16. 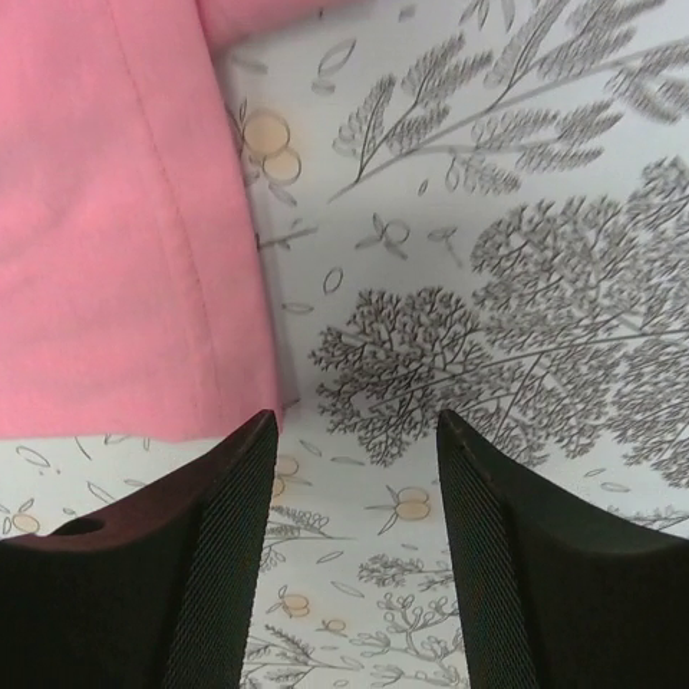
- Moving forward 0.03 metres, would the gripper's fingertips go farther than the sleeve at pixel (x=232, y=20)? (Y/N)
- N
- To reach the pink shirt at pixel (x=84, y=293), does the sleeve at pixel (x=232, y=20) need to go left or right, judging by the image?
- left
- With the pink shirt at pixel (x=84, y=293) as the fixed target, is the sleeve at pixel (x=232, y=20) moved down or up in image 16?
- down
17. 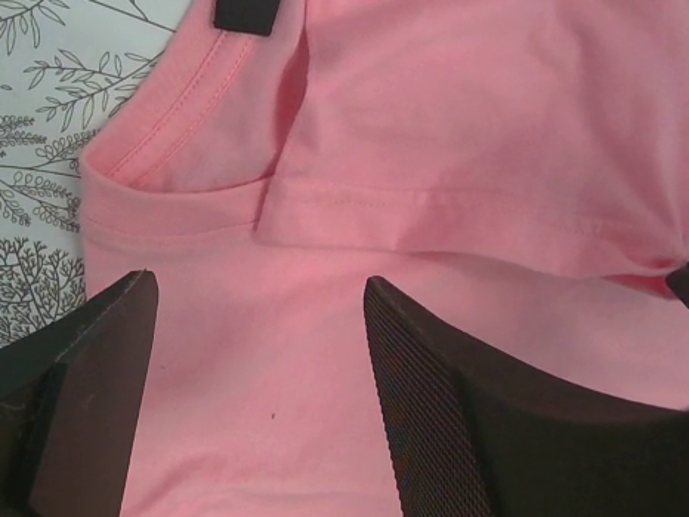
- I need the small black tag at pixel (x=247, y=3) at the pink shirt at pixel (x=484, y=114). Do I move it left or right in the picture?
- right
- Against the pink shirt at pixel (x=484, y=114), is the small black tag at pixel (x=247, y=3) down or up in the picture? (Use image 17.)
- up
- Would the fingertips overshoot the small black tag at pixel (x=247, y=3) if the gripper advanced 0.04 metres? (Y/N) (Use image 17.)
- N
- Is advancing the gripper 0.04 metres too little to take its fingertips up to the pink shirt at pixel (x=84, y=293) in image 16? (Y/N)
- N
